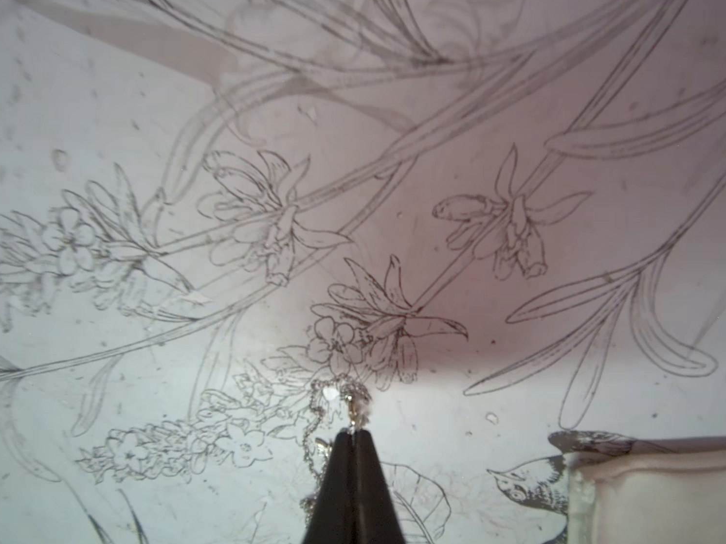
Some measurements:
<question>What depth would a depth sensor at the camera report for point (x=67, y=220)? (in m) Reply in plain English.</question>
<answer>0.113 meters.</answer>
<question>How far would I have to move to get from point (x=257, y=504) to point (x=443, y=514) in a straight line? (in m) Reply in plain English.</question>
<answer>I get 0.078 meters.</answer>
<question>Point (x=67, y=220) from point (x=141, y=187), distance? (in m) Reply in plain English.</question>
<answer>They're about 0.032 meters apart.</answer>
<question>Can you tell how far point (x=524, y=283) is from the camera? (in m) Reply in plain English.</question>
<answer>Estimated at 0.112 meters.</answer>
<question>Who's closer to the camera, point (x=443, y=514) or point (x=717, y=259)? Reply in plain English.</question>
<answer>Point (x=717, y=259) is in front.</answer>
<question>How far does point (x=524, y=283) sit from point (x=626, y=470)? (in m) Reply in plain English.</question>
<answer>They're about 0.073 meters apart.</answer>
